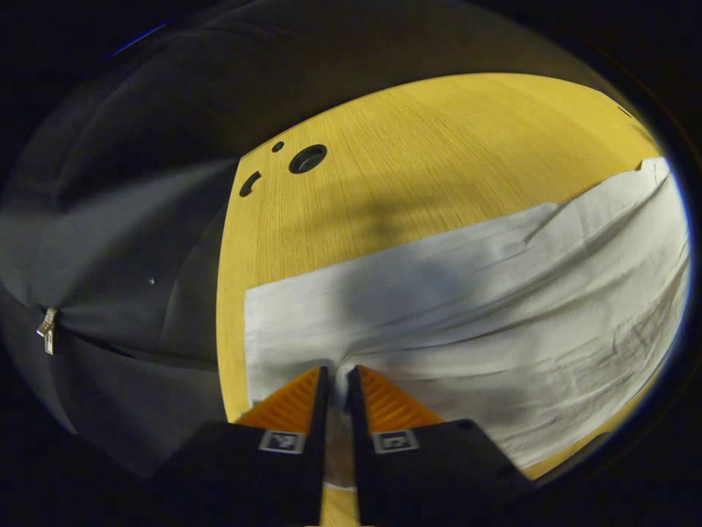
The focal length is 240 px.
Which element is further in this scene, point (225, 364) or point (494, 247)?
point (225, 364)

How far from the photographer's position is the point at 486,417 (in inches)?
3.30

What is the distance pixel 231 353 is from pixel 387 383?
0.155m

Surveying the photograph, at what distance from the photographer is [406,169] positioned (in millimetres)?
189

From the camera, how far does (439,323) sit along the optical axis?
12.3cm

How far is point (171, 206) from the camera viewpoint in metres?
0.315

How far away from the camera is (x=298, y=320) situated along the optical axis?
0.548 ft

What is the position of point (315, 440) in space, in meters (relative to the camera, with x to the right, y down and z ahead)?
(-0.012, 0.075, 0.063)

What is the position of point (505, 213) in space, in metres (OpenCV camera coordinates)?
(0.110, -0.040, 0.136)

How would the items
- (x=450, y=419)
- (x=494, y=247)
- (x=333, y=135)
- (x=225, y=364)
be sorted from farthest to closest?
(x=333, y=135)
(x=225, y=364)
(x=494, y=247)
(x=450, y=419)

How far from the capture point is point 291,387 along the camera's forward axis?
0.355 ft

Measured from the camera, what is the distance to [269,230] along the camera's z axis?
231 mm

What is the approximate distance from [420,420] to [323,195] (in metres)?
0.216

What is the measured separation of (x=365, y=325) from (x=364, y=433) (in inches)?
3.20

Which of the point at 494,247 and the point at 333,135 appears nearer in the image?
the point at 494,247

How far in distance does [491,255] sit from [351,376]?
0.396 feet

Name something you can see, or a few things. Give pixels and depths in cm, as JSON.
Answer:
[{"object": "white trousers", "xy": [456, 307], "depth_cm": 12.3}, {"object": "wooden table", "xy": [427, 146], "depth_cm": 19.1}]

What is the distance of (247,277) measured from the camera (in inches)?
8.53
